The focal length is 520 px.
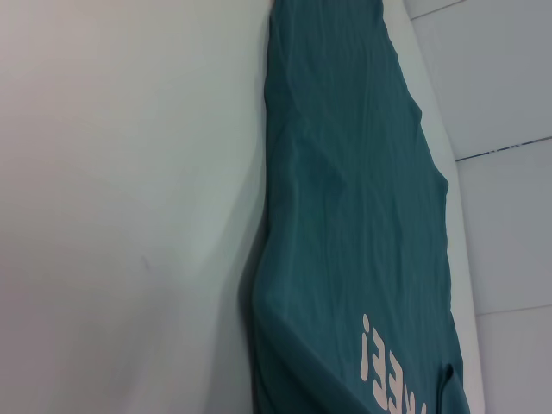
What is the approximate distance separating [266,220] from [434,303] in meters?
0.416

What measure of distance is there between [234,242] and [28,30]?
11.8cm

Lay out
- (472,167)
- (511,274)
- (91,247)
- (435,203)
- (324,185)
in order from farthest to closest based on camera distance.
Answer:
(472,167), (511,274), (435,203), (324,185), (91,247)

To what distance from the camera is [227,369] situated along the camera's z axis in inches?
8.26

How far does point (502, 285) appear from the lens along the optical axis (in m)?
0.984

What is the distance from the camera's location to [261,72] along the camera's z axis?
306 millimetres

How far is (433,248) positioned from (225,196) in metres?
0.508

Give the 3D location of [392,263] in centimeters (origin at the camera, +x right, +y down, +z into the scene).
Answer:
(11.0, 4.8, 47.4)

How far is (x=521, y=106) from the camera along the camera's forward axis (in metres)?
1.049

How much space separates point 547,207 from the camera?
1.028 metres

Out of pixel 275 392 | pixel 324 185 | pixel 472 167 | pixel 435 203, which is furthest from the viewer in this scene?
pixel 472 167

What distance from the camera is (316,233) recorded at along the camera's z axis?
314 millimetres

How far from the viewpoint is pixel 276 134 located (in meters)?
0.298

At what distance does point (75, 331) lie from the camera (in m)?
0.146

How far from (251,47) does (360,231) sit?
173mm

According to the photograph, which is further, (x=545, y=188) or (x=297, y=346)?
(x=545, y=188)

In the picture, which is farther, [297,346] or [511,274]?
[511,274]

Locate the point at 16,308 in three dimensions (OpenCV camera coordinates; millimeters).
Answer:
(-62, 24, 131)

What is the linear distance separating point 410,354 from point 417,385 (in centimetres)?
3.0

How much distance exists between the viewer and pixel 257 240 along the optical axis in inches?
10.10

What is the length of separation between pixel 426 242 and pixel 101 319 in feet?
1.799

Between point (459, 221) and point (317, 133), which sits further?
point (459, 221)

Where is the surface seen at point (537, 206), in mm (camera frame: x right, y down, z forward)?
(523, -8, 1037)
